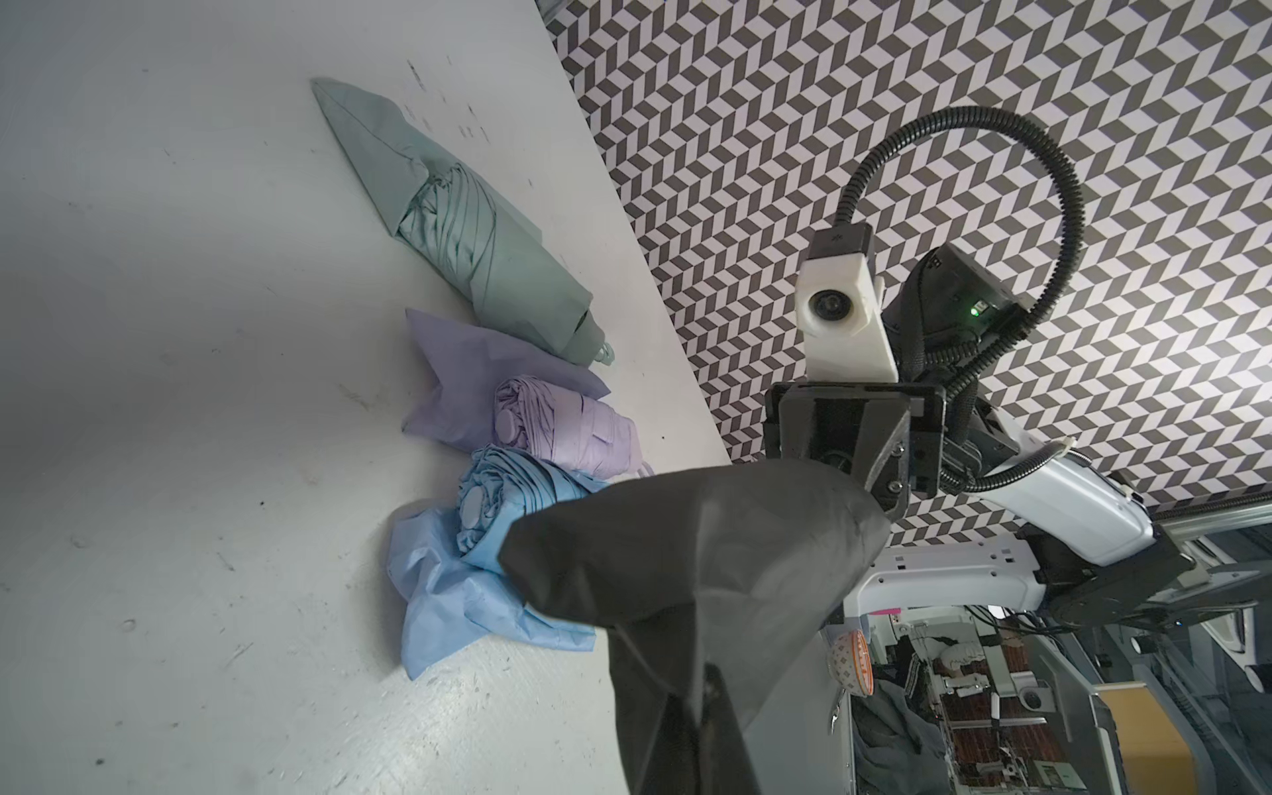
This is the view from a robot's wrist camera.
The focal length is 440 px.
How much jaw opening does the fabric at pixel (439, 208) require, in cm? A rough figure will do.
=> 7 centimetres
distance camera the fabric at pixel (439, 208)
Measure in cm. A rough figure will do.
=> 28 centimetres
